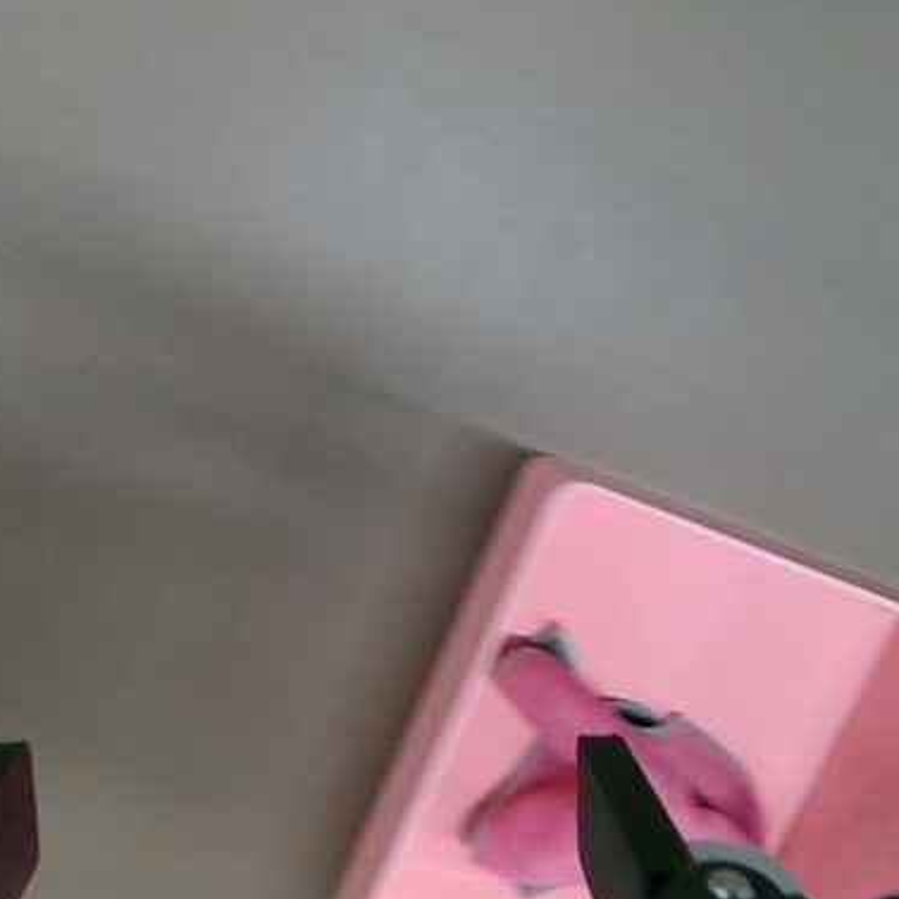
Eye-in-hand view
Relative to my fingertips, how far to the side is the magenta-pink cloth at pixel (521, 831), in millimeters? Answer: right: 91
